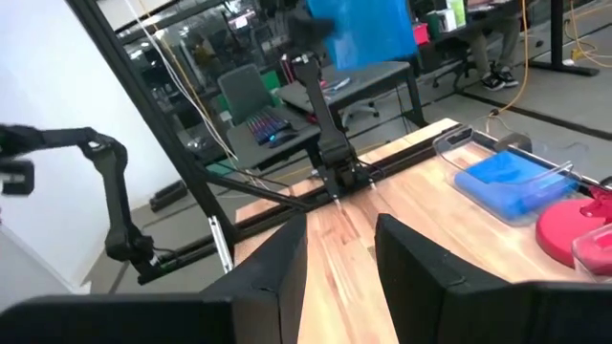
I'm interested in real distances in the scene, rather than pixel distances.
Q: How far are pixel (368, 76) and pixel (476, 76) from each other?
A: approx 2.849 meters
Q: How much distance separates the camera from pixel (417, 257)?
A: Roughly 0.071 meters.
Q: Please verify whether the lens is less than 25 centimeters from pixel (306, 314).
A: No.
